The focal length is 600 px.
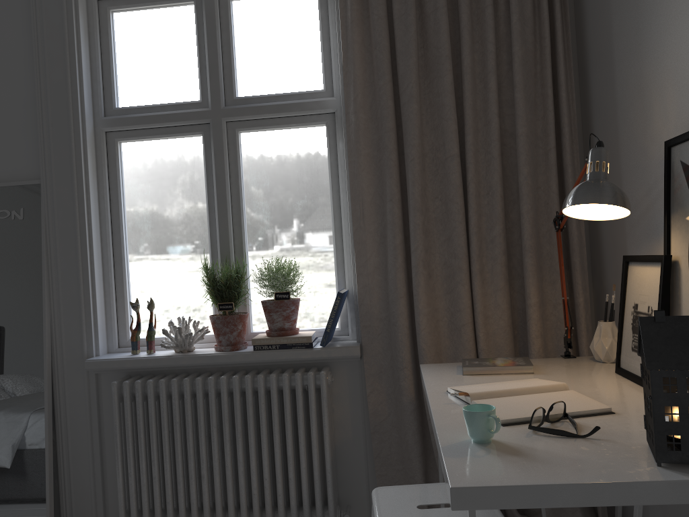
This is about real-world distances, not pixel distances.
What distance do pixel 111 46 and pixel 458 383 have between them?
1.99m

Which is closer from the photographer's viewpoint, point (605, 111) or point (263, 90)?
point (605, 111)

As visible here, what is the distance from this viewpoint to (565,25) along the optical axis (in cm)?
216

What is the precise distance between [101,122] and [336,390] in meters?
1.47

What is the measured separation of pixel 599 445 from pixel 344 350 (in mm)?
1246

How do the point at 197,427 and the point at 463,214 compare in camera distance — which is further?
the point at 197,427

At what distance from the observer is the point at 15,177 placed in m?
2.45

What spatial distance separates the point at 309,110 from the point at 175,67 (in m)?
0.61

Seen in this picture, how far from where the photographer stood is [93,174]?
2.46 meters

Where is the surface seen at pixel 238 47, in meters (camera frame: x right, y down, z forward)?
(-0.44, -0.87, 2.50)

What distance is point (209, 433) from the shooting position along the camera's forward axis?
2326mm

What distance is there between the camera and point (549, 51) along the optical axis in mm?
2149

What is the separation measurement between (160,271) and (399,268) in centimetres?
104

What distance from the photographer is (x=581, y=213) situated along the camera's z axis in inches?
64.2

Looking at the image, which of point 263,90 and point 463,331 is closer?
point 463,331

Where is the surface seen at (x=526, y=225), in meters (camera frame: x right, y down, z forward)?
(0.64, -0.11, 2.10)

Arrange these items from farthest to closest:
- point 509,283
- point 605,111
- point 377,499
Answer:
point 509,283 → point 605,111 → point 377,499

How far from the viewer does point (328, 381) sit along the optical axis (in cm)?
225

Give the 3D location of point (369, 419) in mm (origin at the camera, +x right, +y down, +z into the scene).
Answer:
(95, 615, 2256)

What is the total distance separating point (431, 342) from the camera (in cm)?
214

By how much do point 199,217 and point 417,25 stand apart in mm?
1162

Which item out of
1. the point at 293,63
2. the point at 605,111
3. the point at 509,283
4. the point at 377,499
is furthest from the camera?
the point at 293,63

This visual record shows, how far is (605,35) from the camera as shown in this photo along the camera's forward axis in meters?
1.97
